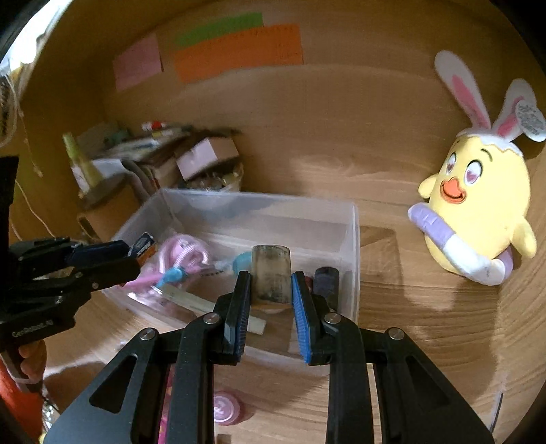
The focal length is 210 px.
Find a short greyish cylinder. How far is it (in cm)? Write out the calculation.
Position in the image: (271, 273)
Edges: (270, 244), (271, 309)
Size in pixels = sqrt((271 - 270)**2 + (309 - 244)**2) = 65 px
Real size ~ 4.0 cm
Distance from the camera = focal length * real size / size in pixels = 210 * 4.0 / 65 = 12.9 cm
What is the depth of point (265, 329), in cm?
19.0
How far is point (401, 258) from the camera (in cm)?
23.0
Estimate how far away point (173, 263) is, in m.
0.234
